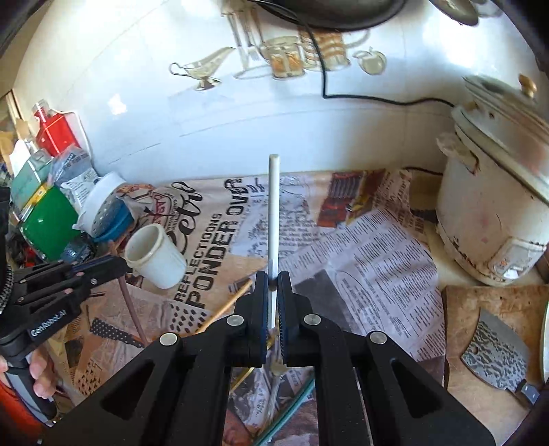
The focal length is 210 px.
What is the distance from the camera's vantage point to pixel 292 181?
40.8 cm

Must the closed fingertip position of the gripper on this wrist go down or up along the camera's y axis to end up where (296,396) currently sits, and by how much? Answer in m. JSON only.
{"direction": "down", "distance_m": 0.174}

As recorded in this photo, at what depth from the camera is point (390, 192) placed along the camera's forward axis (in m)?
0.340

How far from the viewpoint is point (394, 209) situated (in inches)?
14.09

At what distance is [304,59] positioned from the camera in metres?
0.252

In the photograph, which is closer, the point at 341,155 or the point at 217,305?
the point at 217,305

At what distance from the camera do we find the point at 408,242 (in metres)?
0.304

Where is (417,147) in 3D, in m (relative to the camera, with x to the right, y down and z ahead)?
(0.285, -0.152, 0.309)

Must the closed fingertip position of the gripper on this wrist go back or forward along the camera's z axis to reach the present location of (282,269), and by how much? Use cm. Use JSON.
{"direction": "forward", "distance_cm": 20.3}

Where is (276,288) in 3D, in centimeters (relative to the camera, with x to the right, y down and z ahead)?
(0.4, 3.6, 12.1)

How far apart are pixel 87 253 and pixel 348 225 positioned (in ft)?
2.071

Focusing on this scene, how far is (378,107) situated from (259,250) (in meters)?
0.329

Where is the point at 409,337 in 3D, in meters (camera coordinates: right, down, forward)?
(0.189, 0.148, 0.207)

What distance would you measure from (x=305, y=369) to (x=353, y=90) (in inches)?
16.49

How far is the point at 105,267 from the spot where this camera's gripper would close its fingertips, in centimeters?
13.5

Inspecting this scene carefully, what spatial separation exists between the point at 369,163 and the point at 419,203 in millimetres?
127

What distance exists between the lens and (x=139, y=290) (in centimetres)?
36.7

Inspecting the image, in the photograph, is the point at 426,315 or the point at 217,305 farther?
the point at 217,305

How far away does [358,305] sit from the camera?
26.0cm

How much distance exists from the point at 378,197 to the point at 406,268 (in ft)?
0.533

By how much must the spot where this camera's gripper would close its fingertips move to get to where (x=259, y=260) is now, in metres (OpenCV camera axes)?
(-0.015, 0.021, 0.226)

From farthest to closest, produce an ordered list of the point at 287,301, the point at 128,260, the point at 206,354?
1. the point at 128,260
2. the point at 287,301
3. the point at 206,354

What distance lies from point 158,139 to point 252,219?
0.968 feet

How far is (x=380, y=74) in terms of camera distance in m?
0.238

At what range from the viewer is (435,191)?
0.329m

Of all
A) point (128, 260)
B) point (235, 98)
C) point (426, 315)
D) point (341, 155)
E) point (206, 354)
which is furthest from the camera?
point (341, 155)

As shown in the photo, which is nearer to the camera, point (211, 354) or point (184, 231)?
point (211, 354)
